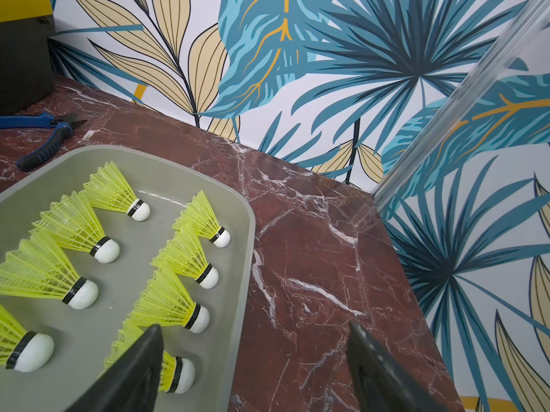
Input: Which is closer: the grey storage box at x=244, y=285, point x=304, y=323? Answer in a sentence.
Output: The grey storage box at x=244, y=285 and point x=304, y=323 differ in depth, and the closer of them is the grey storage box at x=244, y=285.
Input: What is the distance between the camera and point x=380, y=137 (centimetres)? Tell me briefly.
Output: Measured from the camera, point x=380, y=137 is 60.9 cm away.
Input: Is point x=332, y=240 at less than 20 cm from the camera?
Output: Nope.
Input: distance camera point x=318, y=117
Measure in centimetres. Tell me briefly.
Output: From the lens, point x=318, y=117 is about 57.8 cm away.
